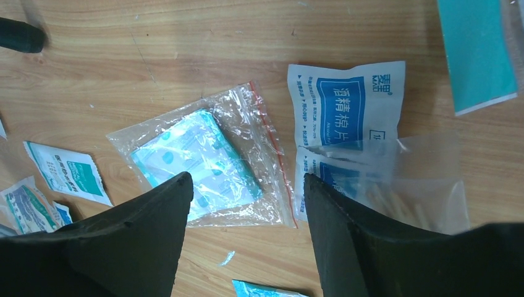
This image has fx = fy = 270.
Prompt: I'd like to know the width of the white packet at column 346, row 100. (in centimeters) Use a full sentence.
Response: From the image, the width of the white packet at column 346, row 100 is estimated at 3.3 cm.

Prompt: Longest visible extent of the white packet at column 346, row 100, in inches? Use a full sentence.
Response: The overall length of the white packet at column 346, row 100 works out to 1.9 in.

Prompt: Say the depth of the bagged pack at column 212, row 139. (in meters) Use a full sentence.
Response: Measured from the camera, the bagged pack at column 212, row 139 is 0.161 m away.

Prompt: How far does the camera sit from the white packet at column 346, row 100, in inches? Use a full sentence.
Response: Looking through the camera, the white packet at column 346, row 100 is about 4.7 in away.

